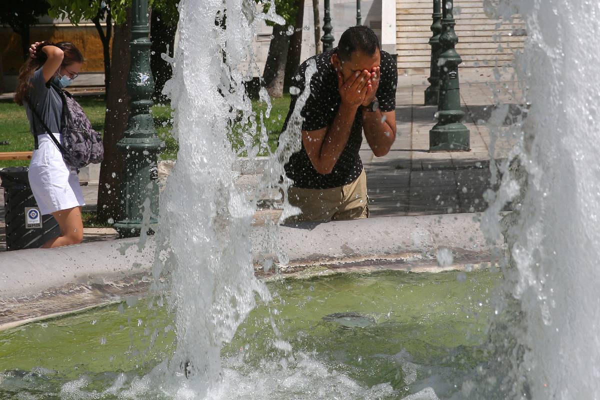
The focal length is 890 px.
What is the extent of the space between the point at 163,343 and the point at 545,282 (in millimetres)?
1967

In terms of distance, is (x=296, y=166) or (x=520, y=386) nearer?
(x=520, y=386)

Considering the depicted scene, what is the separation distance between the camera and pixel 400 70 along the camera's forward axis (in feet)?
79.2

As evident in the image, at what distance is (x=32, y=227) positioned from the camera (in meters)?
6.39

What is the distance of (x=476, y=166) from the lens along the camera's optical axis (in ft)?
34.8

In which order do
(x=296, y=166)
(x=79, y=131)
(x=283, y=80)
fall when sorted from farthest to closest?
(x=283, y=80) → (x=79, y=131) → (x=296, y=166)

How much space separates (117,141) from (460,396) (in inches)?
207

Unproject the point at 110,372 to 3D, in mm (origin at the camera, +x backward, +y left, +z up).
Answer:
(-3762, 801, -731)

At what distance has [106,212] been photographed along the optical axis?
26.8 feet

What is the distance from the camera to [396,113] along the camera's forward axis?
1658 centimetres

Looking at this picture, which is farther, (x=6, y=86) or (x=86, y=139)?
(x=6, y=86)

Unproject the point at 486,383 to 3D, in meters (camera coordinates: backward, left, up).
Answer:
(-3.35, -0.70, -0.69)

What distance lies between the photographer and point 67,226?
219 inches

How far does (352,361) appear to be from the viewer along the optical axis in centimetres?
382

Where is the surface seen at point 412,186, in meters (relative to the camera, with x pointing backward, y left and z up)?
(-9.45, -1.19, 0.14)

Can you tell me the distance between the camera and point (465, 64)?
2366 cm

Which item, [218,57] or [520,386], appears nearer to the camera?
[520,386]

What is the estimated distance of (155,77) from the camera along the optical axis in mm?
21328

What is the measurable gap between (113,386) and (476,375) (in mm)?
1455

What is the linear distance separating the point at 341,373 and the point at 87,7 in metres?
4.87

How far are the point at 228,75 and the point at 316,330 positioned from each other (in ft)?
4.20

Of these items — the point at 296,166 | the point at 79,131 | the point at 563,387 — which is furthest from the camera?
the point at 79,131

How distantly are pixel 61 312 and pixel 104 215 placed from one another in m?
4.06
